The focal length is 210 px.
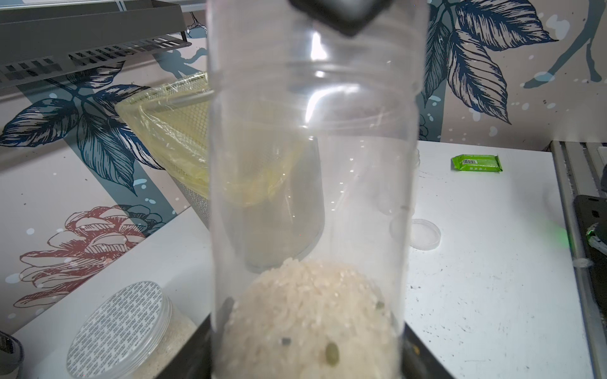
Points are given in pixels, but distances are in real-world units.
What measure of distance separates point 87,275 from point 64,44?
1.450 feet

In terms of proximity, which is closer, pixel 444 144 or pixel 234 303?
pixel 234 303

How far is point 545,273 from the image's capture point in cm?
28.0

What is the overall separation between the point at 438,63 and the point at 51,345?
92.6cm

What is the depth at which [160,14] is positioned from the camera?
36.3cm

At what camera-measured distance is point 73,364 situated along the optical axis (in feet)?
0.62

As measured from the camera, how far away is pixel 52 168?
413mm

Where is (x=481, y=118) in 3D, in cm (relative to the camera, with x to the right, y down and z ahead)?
(45.5, -15.7, 53.8)

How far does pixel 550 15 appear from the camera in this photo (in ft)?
1.27

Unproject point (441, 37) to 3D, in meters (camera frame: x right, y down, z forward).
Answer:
(0.323, -0.320, 0.493)

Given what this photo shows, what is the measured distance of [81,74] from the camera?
1.382ft

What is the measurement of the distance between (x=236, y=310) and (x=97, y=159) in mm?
585

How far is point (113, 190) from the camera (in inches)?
19.35

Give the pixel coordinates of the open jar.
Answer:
(312, 164)

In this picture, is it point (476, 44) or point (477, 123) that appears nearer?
point (476, 44)

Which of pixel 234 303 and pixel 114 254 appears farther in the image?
pixel 114 254

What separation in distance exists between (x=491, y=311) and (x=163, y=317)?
0.38 meters

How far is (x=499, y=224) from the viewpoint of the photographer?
0.35 meters
